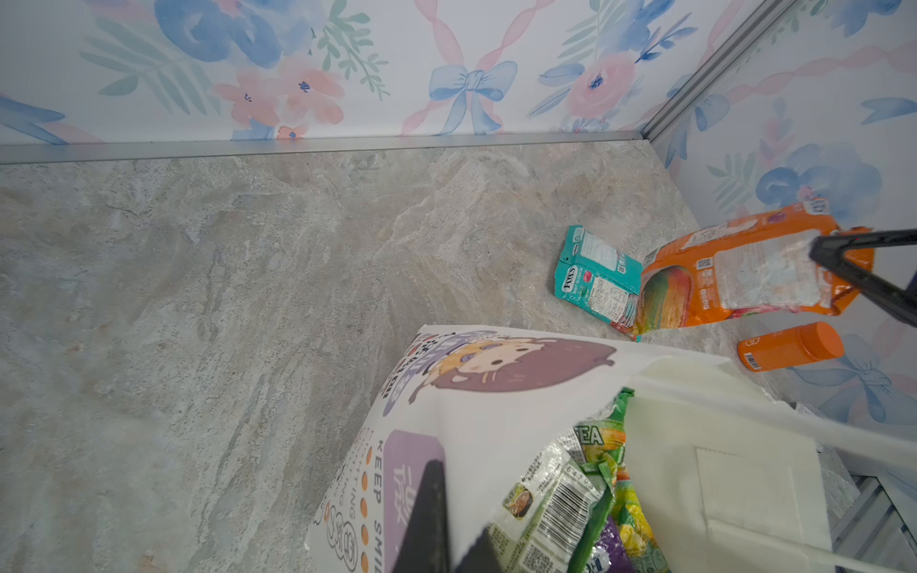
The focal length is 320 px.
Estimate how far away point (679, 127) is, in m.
0.723
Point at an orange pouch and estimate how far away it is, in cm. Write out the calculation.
Position in the image: (740, 267)
Endpoints: (745, 217), (755, 313)
Apparent size = sqrt((755 - 745)**2 + (313 - 217)**2) = 97 px
Actual size ~ 10.1 cm
Depth = focal length * actual size / apparent size = 320 * 10.1 / 97 = 33.3 cm
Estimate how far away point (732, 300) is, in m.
0.327
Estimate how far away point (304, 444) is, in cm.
31.3
